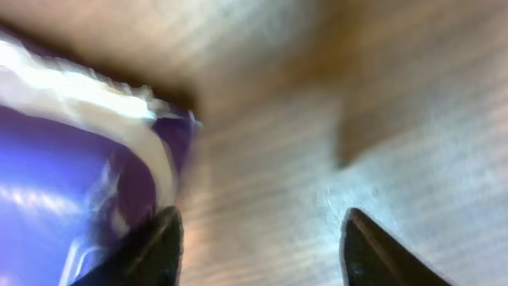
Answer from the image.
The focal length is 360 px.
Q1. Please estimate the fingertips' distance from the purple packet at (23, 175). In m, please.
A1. 0.068 m.

